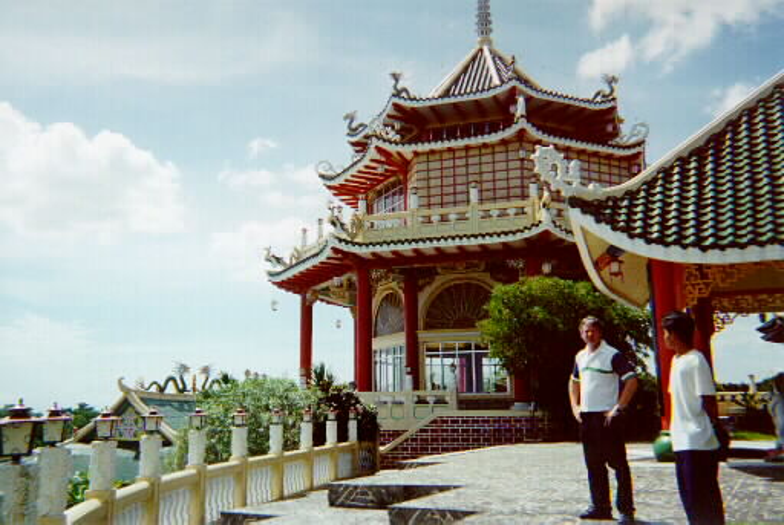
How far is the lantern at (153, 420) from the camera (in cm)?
781.2
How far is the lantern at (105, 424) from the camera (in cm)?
664.8
